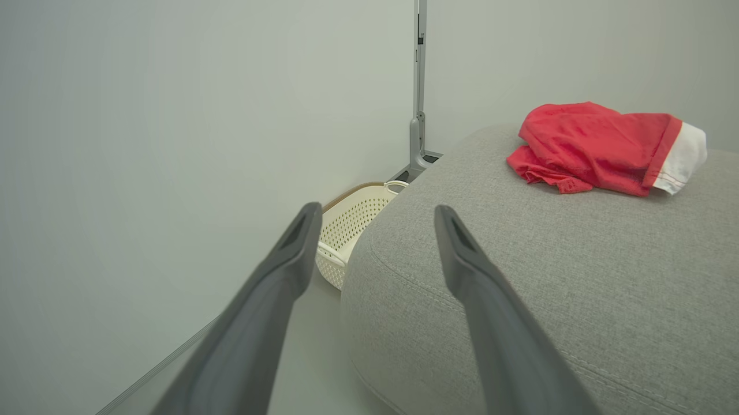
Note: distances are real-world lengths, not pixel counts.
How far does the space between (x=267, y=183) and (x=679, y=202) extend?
0.62 metres

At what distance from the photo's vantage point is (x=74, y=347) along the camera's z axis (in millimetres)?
380

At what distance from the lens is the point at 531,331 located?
61 millimetres

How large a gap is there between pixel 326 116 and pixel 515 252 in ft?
1.70

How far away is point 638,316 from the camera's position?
0.21m

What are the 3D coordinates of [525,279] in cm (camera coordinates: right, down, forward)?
(14.3, 7.4, 25.3)

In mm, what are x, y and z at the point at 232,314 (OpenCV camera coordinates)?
(-31, 26, 63)

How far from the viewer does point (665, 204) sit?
292 millimetres

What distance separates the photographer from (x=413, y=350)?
279 millimetres

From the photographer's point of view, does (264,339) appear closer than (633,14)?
Yes

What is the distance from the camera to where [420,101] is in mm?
1080

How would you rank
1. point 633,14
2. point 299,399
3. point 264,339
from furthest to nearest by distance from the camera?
point 633,14, point 299,399, point 264,339

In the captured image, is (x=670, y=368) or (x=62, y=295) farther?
(x=62, y=295)

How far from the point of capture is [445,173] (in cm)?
42.7

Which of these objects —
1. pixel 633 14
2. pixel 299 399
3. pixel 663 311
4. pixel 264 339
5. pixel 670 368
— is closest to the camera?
pixel 264 339

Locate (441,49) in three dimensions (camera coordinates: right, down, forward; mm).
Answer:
(247, -503, 944)

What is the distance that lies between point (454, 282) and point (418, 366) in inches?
9.45

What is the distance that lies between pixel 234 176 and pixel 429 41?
806 mm

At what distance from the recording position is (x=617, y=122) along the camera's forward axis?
12.87 inches

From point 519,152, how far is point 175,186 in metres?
0.52

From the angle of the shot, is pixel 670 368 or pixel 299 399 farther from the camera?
pixel 299 399

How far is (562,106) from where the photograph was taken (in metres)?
0.43

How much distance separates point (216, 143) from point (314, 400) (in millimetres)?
444
